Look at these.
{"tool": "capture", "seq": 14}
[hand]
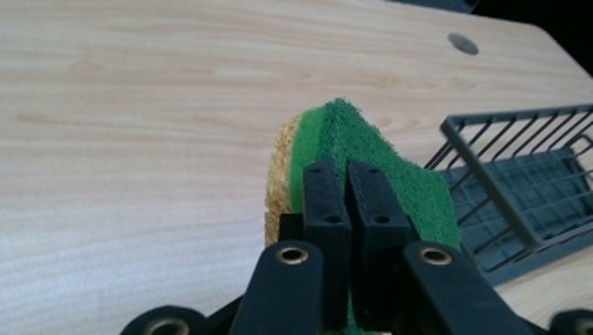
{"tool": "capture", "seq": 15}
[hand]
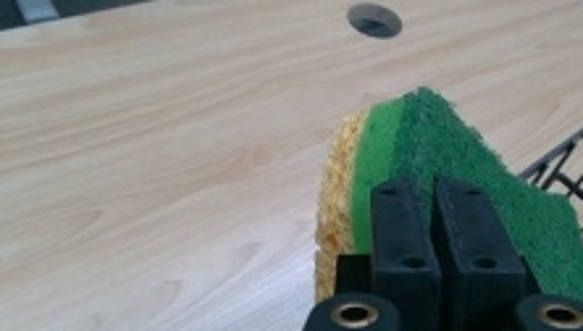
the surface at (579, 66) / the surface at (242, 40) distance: 0.306 meters
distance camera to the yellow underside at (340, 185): 0.131 meters
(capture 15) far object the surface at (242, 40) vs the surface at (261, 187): The surface at (242, 40)
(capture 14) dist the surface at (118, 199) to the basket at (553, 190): 0.365 meters
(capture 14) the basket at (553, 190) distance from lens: 0.356 meters
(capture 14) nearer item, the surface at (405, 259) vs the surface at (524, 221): The surface at (405, 259)
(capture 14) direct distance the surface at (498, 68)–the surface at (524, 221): 0.417 meters
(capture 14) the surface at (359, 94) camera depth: 0.405 meters
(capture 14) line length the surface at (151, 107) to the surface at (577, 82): 0.630 meters
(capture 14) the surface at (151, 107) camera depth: 0.309 meters
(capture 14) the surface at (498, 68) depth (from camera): 0.548 meters
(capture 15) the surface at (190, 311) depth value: 0.313 meters
